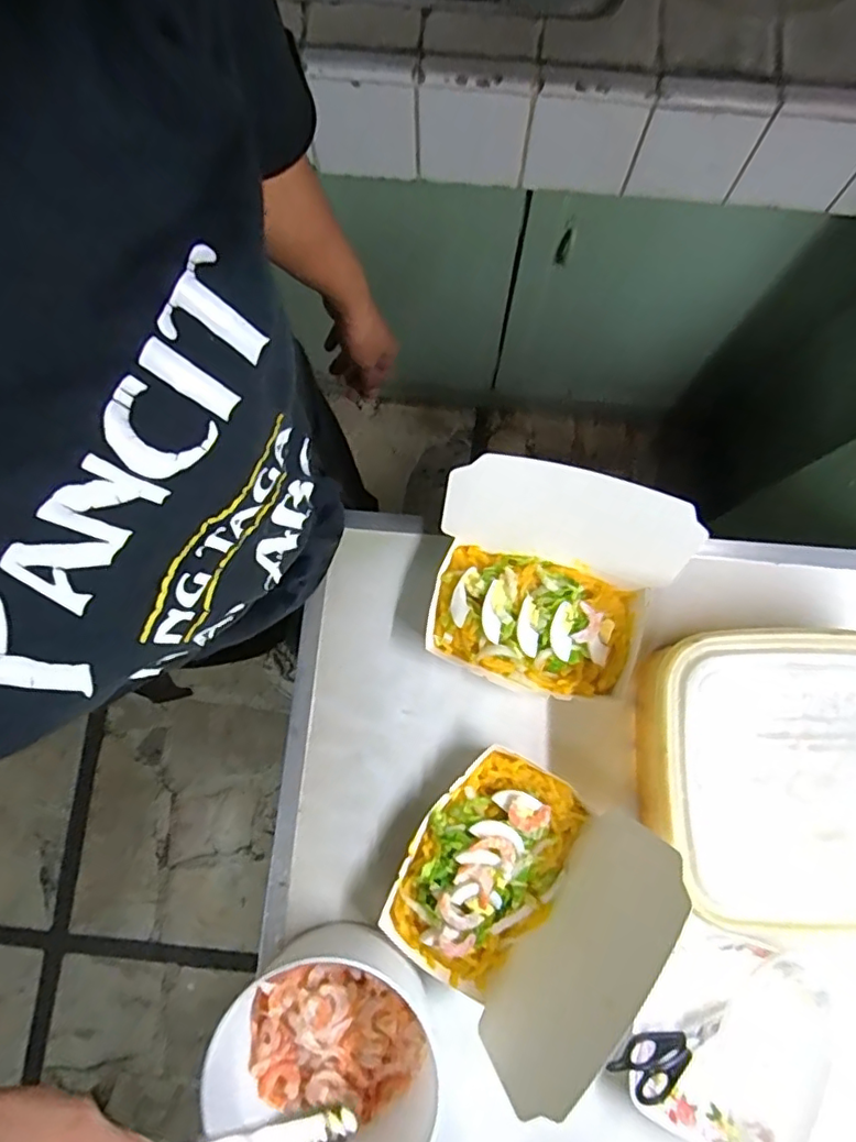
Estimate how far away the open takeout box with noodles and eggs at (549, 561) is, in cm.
51.3
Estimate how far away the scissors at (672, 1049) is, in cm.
48.7
